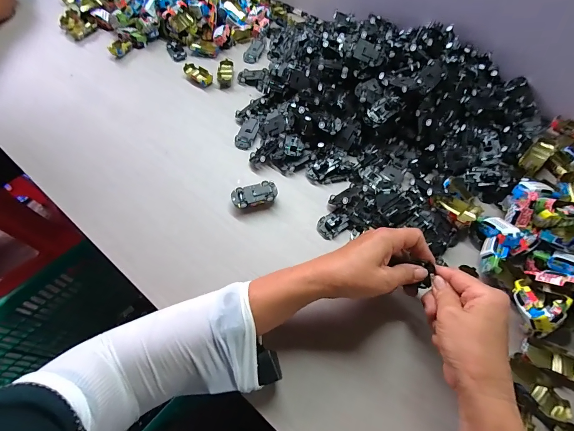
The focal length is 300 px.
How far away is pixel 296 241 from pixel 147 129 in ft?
1.015

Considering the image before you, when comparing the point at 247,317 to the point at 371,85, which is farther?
the point at 371,85

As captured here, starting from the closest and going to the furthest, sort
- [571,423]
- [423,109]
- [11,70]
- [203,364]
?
[203,364] < [571,423] < [423,109] < [11,70]

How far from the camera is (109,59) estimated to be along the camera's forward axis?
591 millimetres

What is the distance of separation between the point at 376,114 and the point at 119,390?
435mm

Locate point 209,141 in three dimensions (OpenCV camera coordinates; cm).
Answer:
(-12.7, -12.0, 49.7)

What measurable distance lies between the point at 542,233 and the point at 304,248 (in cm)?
29.8

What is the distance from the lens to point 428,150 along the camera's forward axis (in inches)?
18.10

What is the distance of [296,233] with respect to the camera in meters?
0.410

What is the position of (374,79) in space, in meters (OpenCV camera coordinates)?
(0.135, -0.211, 0.470)

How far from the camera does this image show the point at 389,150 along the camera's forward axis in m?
0.466

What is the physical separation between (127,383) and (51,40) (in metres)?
0.708

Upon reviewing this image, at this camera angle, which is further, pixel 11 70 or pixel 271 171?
pixel 11 70

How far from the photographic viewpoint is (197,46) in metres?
0.610

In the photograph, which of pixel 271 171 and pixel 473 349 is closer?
pixel 473 349

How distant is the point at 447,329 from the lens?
0.881 ft

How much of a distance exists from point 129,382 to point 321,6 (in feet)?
2.488

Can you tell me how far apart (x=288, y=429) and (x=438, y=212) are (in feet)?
1.053

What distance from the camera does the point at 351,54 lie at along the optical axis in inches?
17.79

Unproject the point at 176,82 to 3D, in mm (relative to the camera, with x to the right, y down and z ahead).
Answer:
(-207, -249, 569)

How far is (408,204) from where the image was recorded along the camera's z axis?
406mm

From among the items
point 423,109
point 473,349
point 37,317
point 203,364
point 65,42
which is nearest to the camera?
point 473,349

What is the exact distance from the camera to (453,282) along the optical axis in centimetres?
31.1
